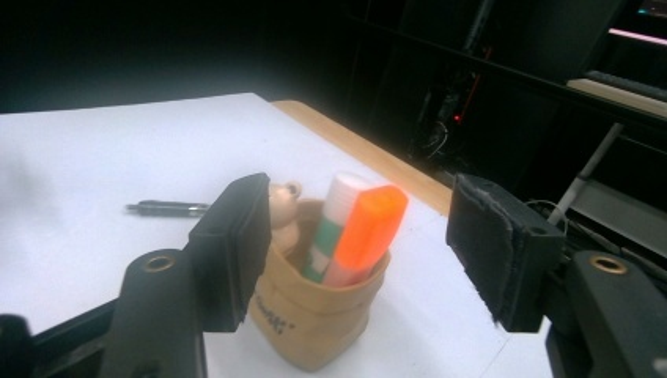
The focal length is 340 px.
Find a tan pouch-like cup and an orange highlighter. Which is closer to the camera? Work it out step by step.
Tan pouch-like cup: pixel (309, 315), depth ≈ 17.9 cm
Orange highlighter: pixel (378, 210), depth ≈ 14.4 cm
Compare the depths: 14.4 < 17.9
Closer: orange highlighter
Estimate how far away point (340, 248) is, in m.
0.163
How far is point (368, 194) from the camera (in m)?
0.152
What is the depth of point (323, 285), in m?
0.168
